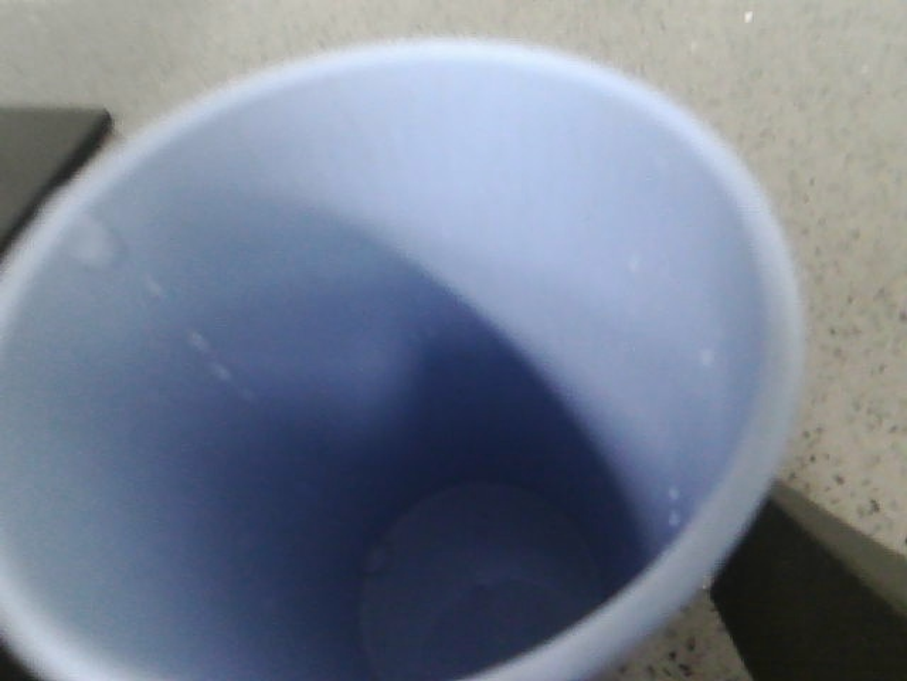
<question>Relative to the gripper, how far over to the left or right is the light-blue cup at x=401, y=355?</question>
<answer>Left: 1 cm.</answer>
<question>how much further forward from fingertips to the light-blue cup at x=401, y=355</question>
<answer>2 cm.</answer>
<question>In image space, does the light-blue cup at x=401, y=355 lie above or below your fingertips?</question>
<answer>Above.</answer>
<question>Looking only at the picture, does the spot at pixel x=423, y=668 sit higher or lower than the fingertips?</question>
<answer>Lower.</answer>
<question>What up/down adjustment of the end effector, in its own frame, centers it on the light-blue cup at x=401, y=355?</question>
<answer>Up: 2 cm.</answer>
